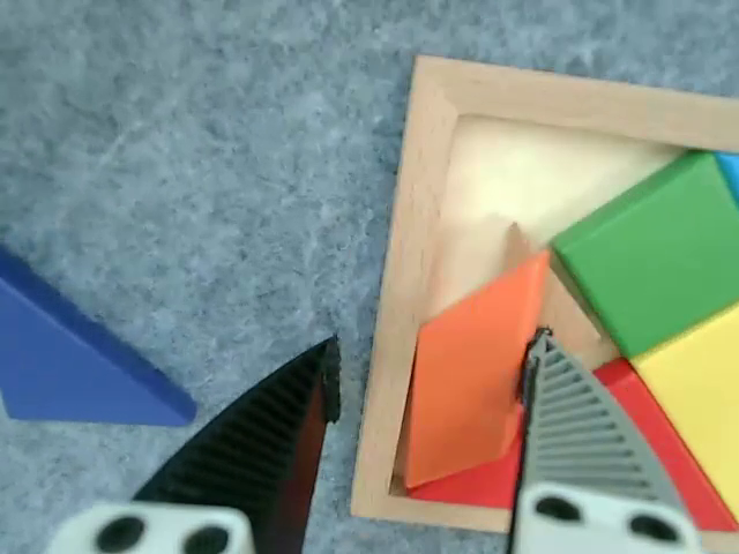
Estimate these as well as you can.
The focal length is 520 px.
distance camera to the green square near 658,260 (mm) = 114
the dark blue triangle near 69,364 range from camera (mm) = 124
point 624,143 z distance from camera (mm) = 111
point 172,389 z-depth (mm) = 138
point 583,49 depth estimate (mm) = 106
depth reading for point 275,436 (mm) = 96
